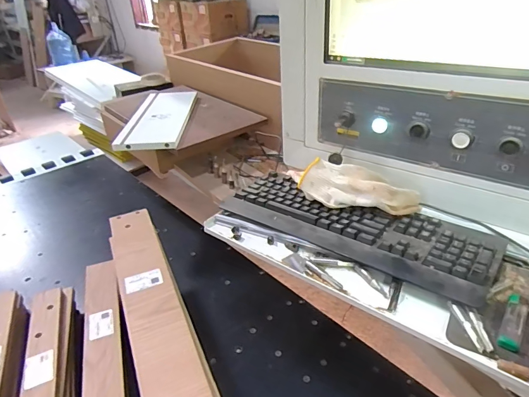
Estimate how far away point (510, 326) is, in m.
0.453
